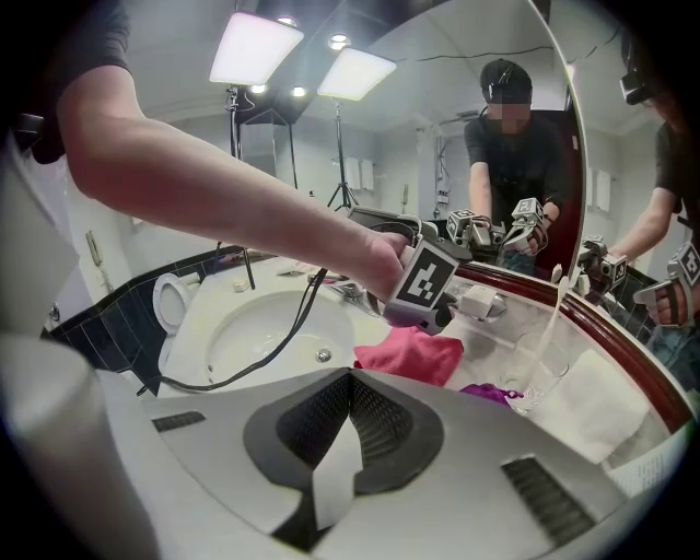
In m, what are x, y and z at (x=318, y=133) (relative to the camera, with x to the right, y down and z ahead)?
(-0.343, -1.538, 1.335)

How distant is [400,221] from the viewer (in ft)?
0.573

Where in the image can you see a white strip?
[330, 474]

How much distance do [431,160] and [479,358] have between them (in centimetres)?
226.9

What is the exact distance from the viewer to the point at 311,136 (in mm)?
1307

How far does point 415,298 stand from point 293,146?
185.6cm

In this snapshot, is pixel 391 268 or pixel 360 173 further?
pixel 360 173

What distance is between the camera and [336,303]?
0.449 metres

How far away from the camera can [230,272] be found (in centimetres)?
81.3

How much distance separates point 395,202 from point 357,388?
2.168 meters

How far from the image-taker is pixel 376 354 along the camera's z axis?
0.245 m

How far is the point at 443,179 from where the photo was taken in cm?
180.7

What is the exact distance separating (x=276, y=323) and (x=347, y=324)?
27.9cm

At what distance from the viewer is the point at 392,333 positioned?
0.302 metres

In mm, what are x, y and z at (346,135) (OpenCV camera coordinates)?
(-69, -1685, 1498)

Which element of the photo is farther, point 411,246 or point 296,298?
point 296,298

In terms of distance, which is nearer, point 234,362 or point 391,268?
point 391,268

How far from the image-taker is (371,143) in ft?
5.514
